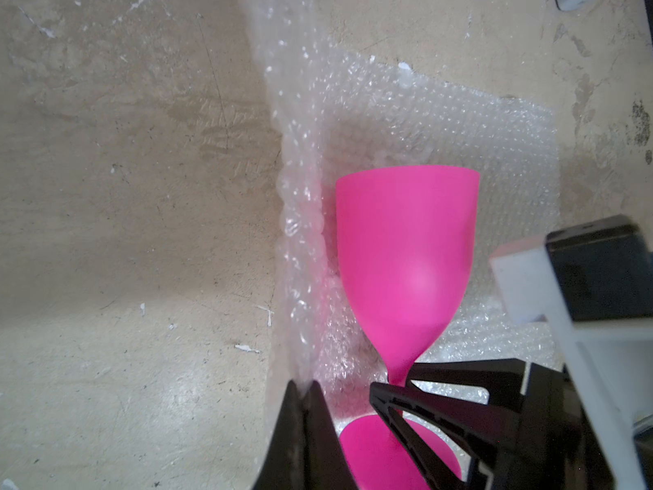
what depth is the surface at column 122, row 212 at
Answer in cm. 15.0 cm.
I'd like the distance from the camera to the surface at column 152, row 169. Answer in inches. 6.2 in.
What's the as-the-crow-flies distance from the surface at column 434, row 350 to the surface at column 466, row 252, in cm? 12.7 cm.
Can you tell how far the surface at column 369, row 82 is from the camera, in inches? 8.7 in.
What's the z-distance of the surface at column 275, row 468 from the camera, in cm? 6.0 cm.
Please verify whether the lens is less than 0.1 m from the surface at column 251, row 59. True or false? False.
